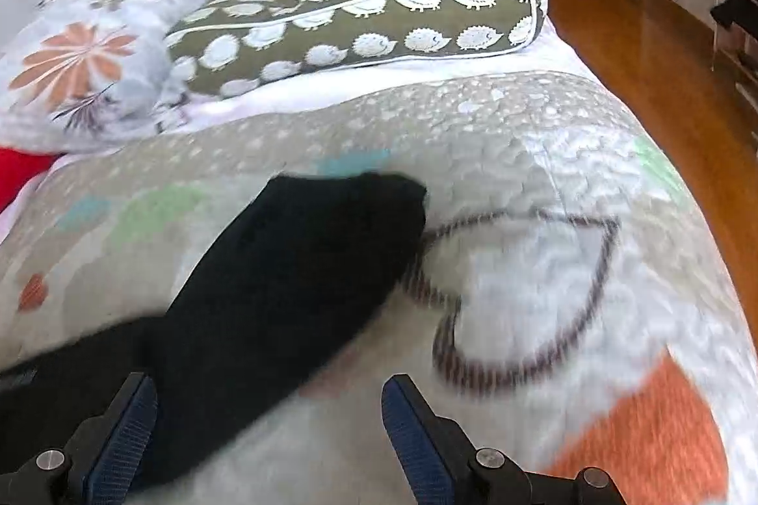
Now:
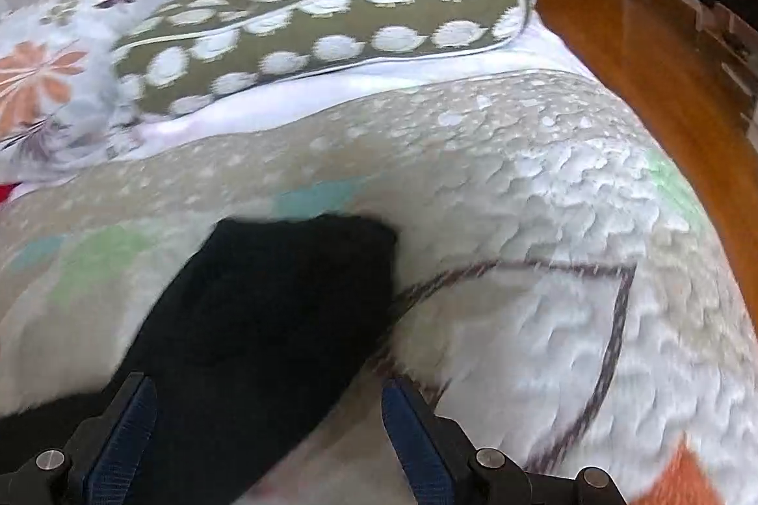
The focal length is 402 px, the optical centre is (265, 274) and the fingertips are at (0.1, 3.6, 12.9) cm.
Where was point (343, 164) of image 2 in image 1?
[377, 139]
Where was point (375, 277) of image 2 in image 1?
[405, 221]
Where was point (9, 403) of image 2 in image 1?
[58, 338]
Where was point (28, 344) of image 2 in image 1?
[81, 284]
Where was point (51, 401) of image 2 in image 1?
[107, 329]
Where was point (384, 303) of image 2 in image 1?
[414, 240]
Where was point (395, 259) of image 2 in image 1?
[424, 207]
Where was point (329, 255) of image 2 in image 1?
[369, 202]
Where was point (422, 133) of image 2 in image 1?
[445, 118]
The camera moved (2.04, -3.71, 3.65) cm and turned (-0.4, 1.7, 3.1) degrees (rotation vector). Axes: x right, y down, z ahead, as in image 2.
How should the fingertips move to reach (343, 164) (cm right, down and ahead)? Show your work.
Match in image 1: (377, 139)
Lens distortion: too large to triangulate
Depth by eye ~ 24.2 cm
Right of the camera ~ 4.9 cm
Down from the camera ~ -7.0 cm
From the fingertips = (right, down, depth) - fingertips = (4.9, -7.0, 24.2) - (0.1, 3.6, 12.9) = (4.8, -10.6, 11.3) cm
Between the fingers? no
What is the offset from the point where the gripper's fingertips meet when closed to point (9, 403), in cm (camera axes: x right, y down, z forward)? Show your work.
Match in image 1: (58, 338)
Lens distortion: too large to triangulate
Depth by eye ~ 24.3 cm
Right of the camera ~ -19.1 cm
Down from the camera ~ 9.5 cm
From the fingertips = (right, down, depth) - fingertips = (-19.1, 9.5, 24.3) - (0.1, 3.6, 12.9) = (-19.2, 5.9, 11.4) cm
Between the fingers? no
